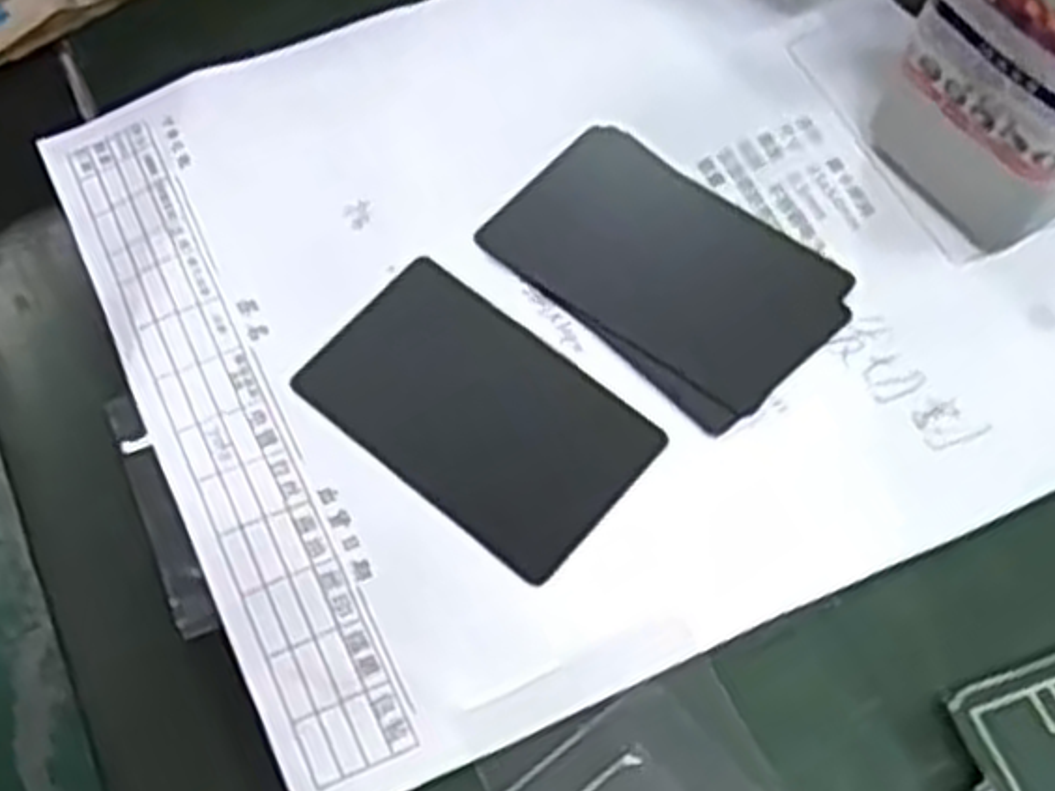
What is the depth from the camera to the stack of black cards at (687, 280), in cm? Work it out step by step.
Opposite edges: (546, 165), (797, 369)
True size across the line of sight: about 8.6 cm
Apparent size = sqrt((797 - 546)^2 + (369 - 165)^2) = 323 px
Focal length: about 1360 px
Distance from the camera = focal length * true size / apparent size = 1360 * 8.6 / 323 = 36.2 cm
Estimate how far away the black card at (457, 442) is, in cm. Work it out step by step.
Opposite edges: (358, 312), (607, 514)
True size across the line of sight: about 8.1 cm
Apparent size = sqrt((607 - 358)^2 + (514 - 312)^2) = 321 px
Distance from the camera = focal length * true size / apparent size = 1360 * 8.1 / 321 = 34.3 cm
